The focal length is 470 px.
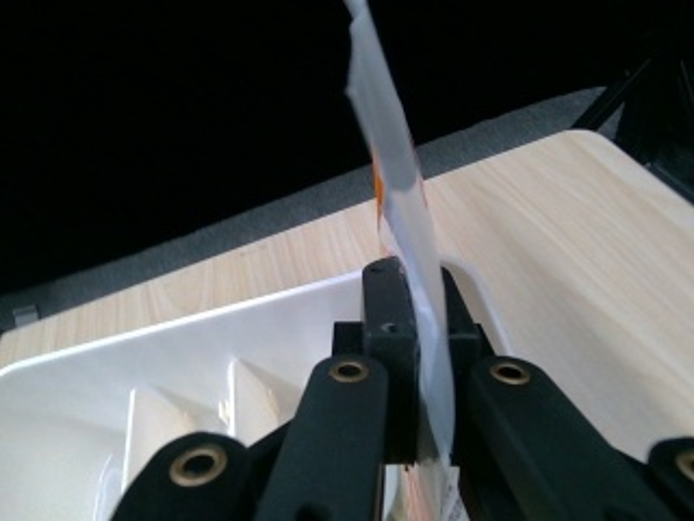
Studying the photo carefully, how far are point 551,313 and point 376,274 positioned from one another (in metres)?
0.21

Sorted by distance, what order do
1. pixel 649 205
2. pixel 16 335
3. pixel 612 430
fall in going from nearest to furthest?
pixel 612 430
pixel 649 205
pixel 16 335

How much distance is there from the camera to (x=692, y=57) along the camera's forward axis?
1.01 metres

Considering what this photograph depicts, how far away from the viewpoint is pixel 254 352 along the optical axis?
23.8 centimetres

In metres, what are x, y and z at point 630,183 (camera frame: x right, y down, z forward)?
(0.208, -0.057, 0.341)

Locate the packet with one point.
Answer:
(400, 205)

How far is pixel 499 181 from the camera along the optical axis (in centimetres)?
36.6

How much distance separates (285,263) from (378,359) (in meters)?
0.28

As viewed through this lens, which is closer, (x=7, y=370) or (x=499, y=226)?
(x=7, y=370)

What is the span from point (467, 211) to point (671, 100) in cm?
104.0

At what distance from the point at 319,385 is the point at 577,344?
0.25 meters

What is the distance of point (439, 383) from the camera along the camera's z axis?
7.5 centimetres

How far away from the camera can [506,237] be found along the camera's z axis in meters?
0.33

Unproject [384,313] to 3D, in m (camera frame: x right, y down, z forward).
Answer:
(0.007, 0.010, 0.088)

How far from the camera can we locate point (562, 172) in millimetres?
361

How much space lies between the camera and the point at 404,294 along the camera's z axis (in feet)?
0.31

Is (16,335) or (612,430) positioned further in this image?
(16,335)

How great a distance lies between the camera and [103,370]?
0.23 m
